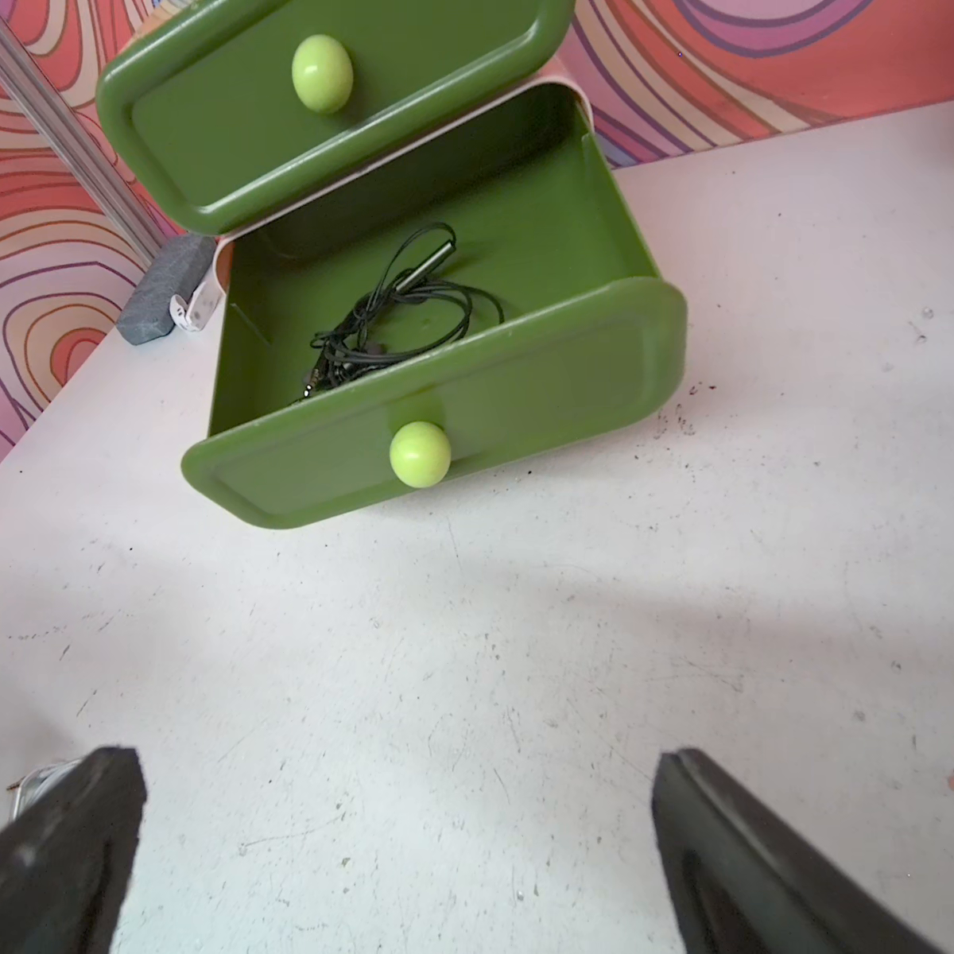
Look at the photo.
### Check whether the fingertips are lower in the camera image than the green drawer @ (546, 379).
yes

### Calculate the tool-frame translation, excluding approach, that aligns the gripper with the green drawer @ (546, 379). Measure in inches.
2.0 inches to the right; 1.2 inches up

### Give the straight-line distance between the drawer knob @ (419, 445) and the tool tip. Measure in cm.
approx. 13.0 centimetres

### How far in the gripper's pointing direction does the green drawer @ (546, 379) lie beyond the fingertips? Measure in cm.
approx. 12.9 centimetres

